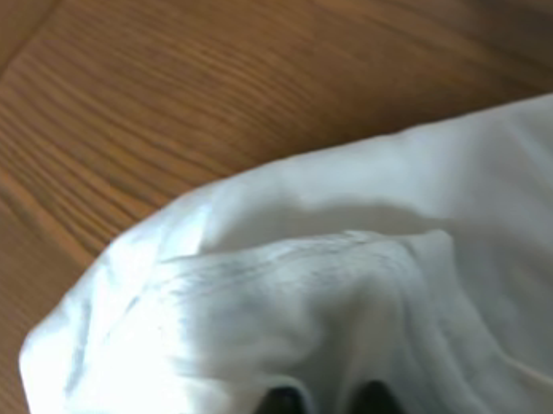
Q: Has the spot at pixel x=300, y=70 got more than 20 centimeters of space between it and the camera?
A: Yes.
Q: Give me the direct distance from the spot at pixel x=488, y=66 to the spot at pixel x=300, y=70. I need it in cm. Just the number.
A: 9.7
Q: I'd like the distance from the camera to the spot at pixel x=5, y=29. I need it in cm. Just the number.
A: 30.7
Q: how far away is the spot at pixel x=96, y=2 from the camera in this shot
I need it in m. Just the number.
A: 0.315
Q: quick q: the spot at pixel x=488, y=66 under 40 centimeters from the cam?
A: Yes.
